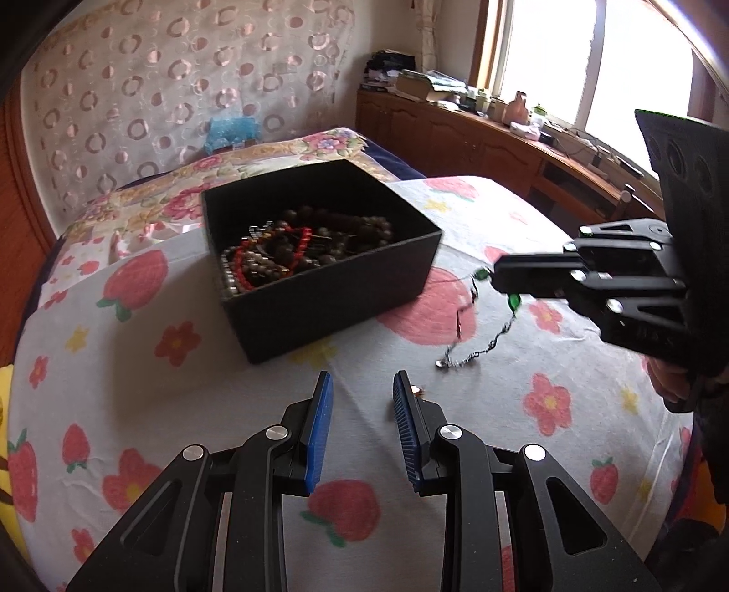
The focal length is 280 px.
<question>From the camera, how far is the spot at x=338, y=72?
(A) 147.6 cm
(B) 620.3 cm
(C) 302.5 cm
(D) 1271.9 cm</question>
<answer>(A) 147.6 cm</answer>
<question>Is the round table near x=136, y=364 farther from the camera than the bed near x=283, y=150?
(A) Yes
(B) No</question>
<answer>(B) No</answer>
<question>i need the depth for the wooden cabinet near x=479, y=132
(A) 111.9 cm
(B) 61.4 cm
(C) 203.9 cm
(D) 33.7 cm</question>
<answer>(A) 111.9 cm</answer>
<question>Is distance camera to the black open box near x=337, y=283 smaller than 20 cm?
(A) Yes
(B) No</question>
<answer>(A) Yes</answer>
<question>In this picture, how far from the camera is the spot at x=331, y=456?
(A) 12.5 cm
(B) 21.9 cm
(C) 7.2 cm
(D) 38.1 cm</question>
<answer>(A) 12.5 cm</answer>
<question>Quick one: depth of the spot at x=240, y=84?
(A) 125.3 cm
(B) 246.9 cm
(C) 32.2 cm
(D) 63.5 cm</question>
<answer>(A) 125.3 cm</answer>
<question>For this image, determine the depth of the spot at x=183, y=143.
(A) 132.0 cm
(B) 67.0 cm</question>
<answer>(A) 132.0 cm</answer>
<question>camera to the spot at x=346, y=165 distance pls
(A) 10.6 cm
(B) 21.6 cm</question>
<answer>(B) 21.6 cm</answer>
